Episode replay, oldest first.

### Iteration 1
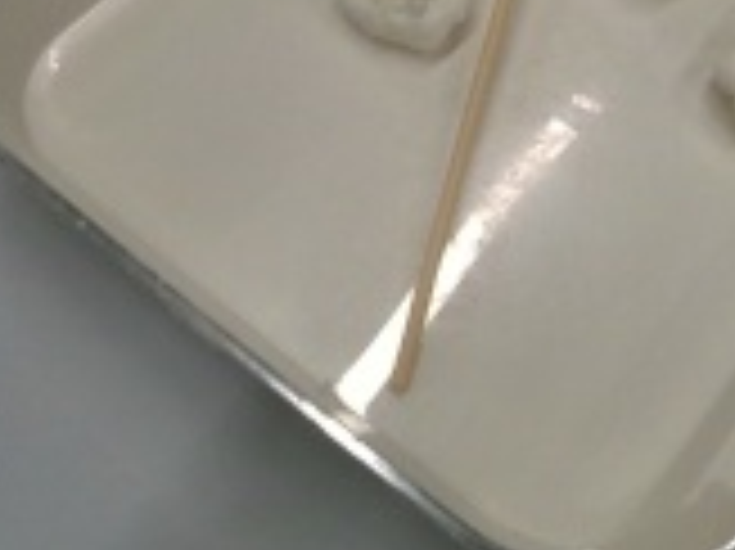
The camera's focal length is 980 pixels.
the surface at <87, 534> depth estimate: 14cm.
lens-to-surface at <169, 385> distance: 15cm.
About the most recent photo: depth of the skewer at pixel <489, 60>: 18cm.

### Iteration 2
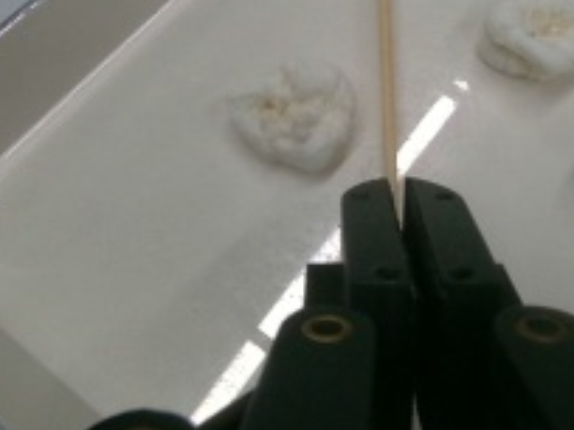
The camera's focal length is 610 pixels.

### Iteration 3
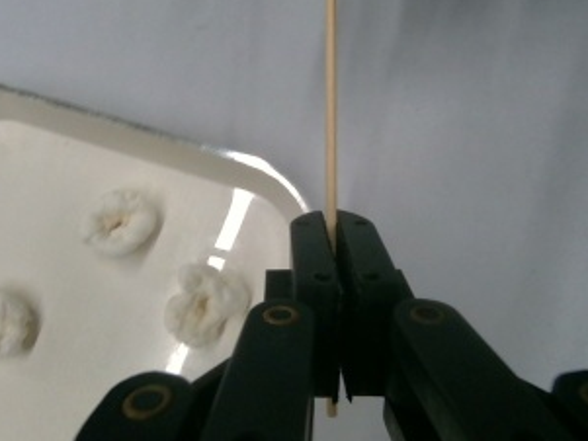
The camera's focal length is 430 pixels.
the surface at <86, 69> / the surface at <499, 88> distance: 15cm.
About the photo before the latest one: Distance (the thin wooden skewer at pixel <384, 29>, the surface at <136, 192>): 6cm.
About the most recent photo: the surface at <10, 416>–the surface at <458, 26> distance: 21cm.
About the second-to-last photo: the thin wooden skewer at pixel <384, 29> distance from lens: 14cm.
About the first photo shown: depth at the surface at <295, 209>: 17cm.
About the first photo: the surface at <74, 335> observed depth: 16cm.
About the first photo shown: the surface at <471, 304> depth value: 16cm.
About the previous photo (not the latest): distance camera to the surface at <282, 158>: 12cm.
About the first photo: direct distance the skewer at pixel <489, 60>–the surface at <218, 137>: 5cm.
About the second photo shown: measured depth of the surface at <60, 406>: 11cm.
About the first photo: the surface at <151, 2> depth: 18cm.
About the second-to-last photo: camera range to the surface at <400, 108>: 13cm.
